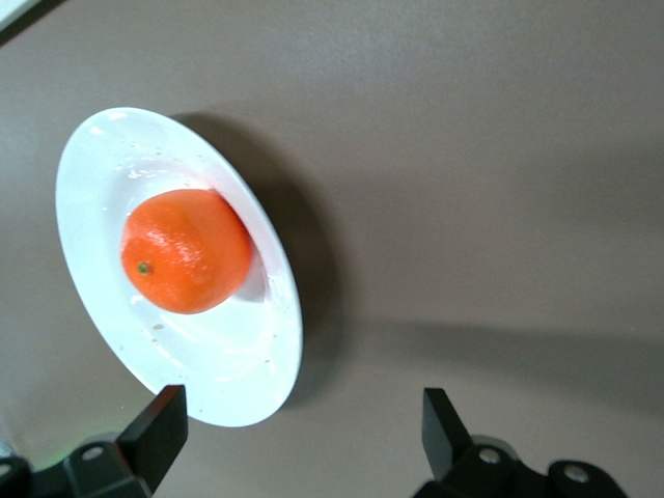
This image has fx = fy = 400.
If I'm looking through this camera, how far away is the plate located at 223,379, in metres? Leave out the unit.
0.298
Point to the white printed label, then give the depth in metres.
Not in this picture
